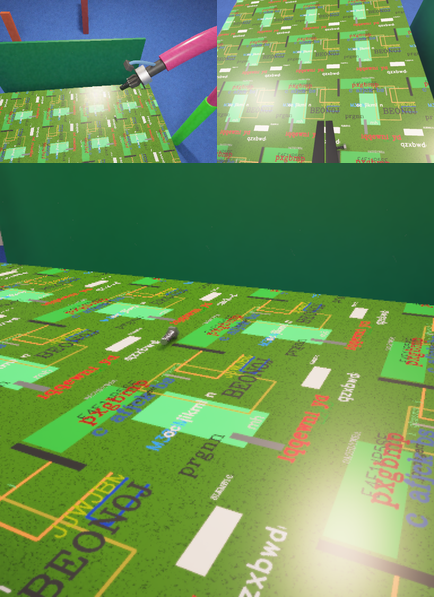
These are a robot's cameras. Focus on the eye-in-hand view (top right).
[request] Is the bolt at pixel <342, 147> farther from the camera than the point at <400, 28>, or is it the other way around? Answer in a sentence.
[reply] Of the bolt at pixel <342, 147> and the point at <400, 28>, the more distant from the viewpoint is the point at <400, 28>.
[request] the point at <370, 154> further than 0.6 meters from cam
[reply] No.
